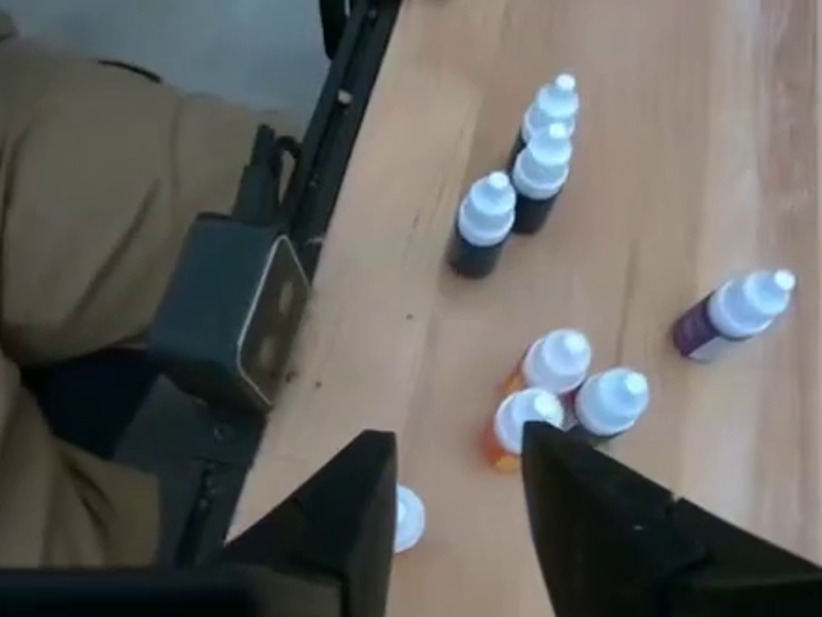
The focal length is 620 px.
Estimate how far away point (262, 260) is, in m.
0.165
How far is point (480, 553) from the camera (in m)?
0.191
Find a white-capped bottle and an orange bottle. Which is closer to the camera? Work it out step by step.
White-capped bottle: at (747, 301), depth ≈ 18.2 cm
Orange bottle: at (531, 405), depth ≈ 16.1 cm
Comparison: 16.1 < 18.2
Answer: orange bottle
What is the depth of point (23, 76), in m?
0.500
